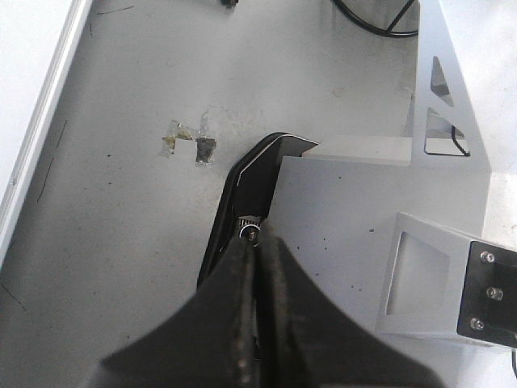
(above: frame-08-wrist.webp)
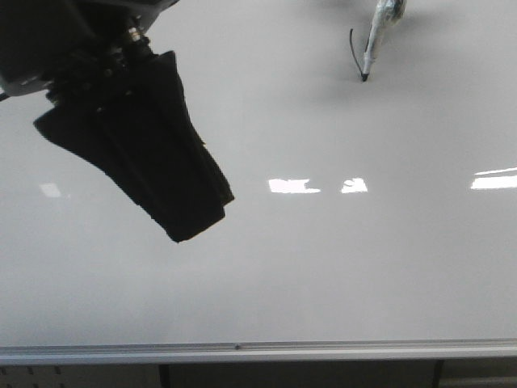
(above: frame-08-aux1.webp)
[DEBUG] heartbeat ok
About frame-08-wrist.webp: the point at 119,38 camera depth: 38.7 inches
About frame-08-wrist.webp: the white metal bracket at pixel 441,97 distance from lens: 16.3 inches
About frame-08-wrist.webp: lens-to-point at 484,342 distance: 11.3 inches
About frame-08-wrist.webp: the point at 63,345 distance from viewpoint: 34.1 inches
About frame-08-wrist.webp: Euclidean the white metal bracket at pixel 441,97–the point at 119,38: 32.3 inches
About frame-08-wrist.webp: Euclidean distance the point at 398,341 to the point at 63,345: 29.1 inches
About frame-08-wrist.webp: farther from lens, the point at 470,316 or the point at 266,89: the point at 266,89
